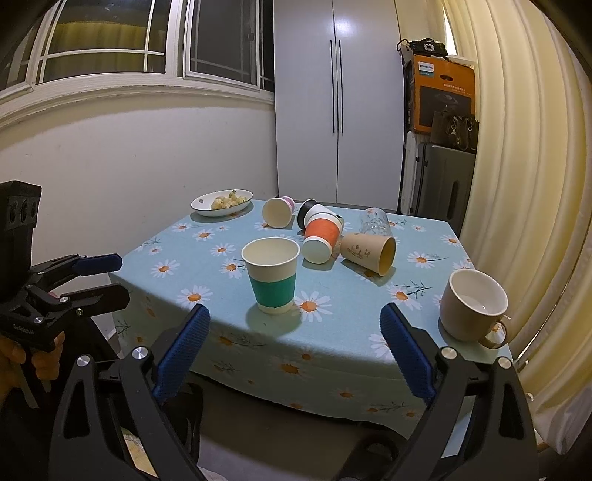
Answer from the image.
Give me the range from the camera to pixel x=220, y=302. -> roughly 33 cm
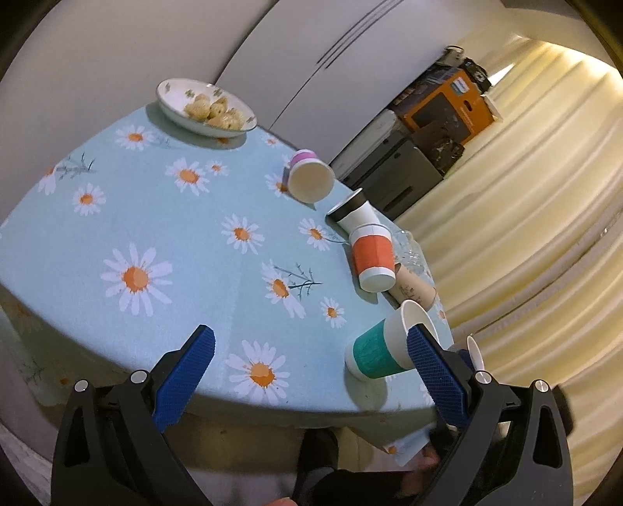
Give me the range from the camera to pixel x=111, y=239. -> roughly 15 cm
